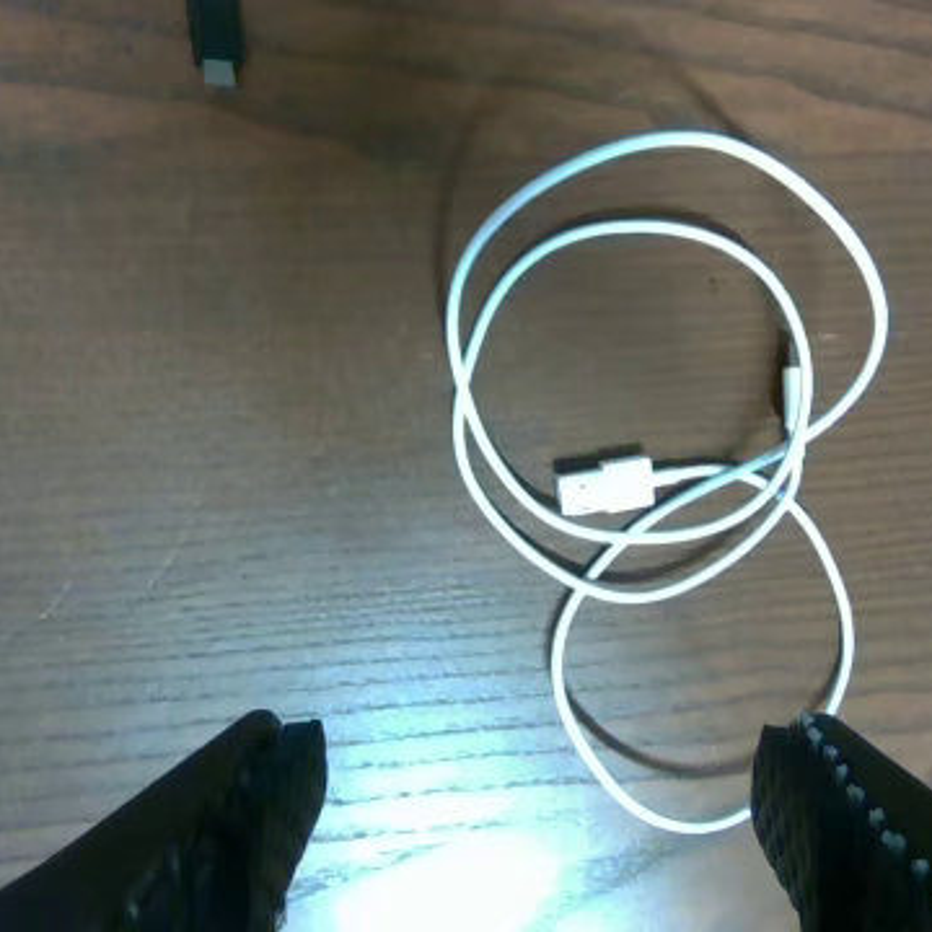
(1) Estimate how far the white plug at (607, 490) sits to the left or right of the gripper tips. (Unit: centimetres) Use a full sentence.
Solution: The side-to-side move that centers the gripper on the white plug at (607, 490) is 1.8 centimetres right.
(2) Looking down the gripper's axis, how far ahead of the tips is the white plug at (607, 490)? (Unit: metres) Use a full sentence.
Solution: In the gripper's forward direction, the gap from the tips to the white plug at (607, 490) measures 0.130 metres.
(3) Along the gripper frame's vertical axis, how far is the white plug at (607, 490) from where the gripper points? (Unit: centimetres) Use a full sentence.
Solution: The TCP, moving up or down in the gripper's own frame to center on the white plug at (607, 490), needs to go 3.3 centimetres down.
